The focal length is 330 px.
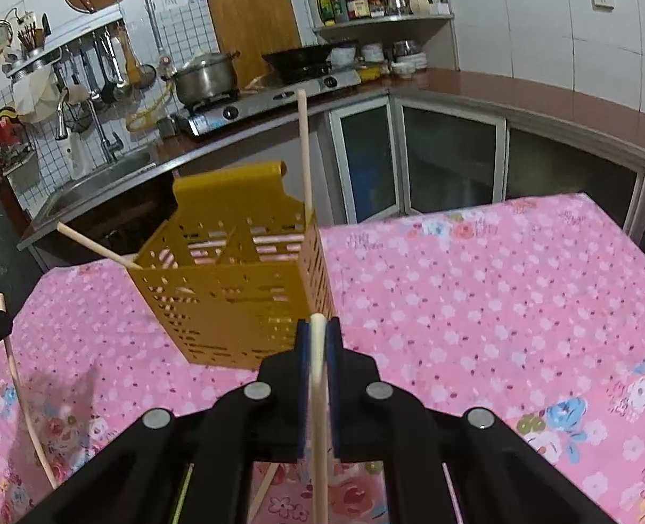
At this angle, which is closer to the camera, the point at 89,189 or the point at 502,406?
the point at 502,406

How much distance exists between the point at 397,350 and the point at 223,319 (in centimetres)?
15.6

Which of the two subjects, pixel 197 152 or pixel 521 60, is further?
pixel 521 60

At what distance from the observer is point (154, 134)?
4.281 feet

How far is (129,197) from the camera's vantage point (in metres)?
0.967

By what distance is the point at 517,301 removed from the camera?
30.0 cm

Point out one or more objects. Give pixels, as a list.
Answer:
- pale chopstick (319, 446)

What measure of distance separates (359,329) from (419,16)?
1.564 m

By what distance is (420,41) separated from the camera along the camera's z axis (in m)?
1.481

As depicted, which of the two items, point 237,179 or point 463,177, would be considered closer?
point 237,179

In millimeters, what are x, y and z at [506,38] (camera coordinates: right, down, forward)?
(867, -1017, 1081)

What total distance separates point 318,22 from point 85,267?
1661mm

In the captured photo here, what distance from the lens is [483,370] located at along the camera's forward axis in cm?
25.1

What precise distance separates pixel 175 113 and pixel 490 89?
4.365ft

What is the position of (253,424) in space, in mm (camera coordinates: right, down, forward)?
(-16, 38, 69)

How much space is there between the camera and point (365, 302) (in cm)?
34.3

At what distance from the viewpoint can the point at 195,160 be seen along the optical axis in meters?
0.999

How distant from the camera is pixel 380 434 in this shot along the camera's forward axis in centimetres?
6.7
